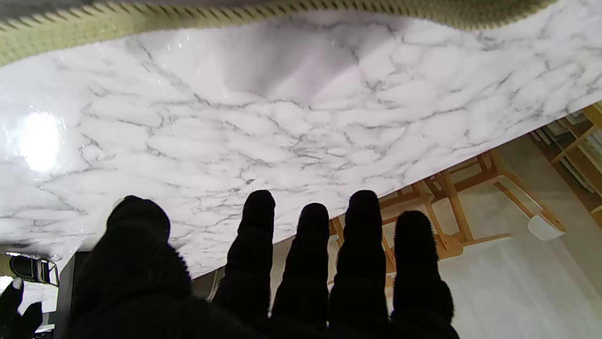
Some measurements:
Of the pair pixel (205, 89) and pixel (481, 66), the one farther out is pixel (481, 66).
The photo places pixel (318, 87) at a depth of 189 millimetres.
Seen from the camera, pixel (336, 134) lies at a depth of 254 millimetres.
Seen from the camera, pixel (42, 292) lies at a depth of 544 millimetres.
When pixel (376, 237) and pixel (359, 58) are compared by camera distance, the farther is pixel (359, 58).
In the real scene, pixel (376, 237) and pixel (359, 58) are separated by 120 millimetres, point to point.
